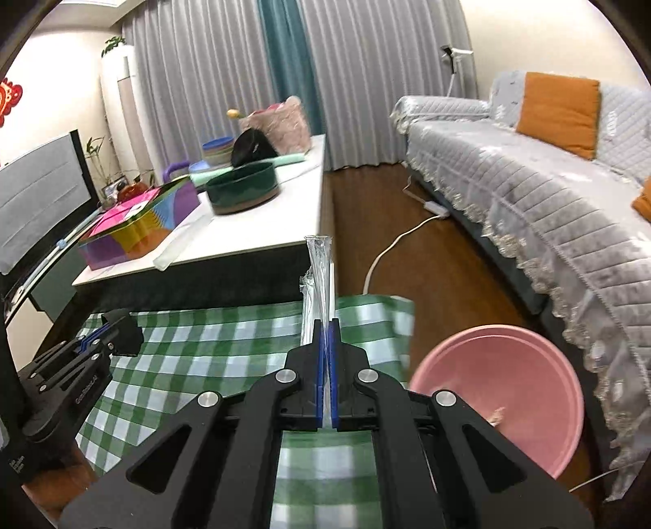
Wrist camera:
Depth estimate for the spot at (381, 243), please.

~1.032 metres

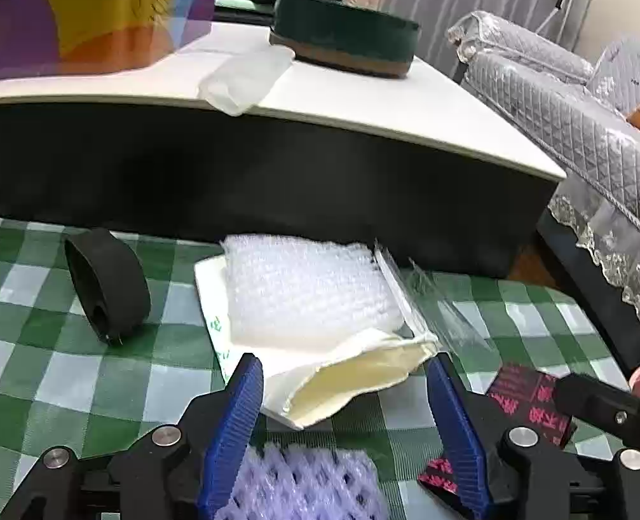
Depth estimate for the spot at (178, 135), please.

~0.200 metres

